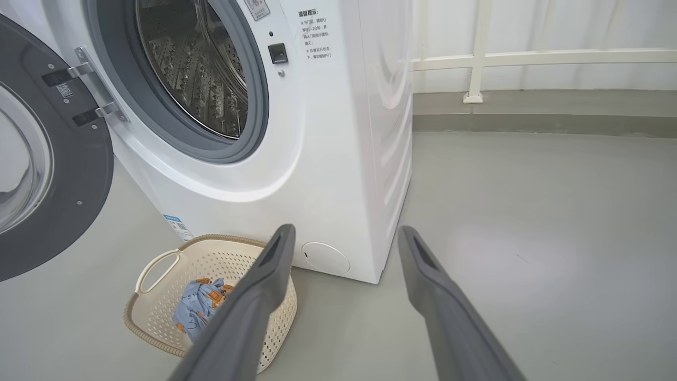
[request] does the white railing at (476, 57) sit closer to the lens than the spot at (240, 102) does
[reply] nope
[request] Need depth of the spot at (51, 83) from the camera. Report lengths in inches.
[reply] The spot at (51, 83) sits about 15.6 inches away.
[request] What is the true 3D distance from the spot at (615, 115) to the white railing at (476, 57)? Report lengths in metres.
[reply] Just about 0.474 metres.
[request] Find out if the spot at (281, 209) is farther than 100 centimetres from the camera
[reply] nope
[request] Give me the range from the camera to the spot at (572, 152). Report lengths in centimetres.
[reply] Roughly 79.6 centimetres from the viewpoint.
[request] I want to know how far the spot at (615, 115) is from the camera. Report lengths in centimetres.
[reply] I'd estimate 79.5 centimetres.
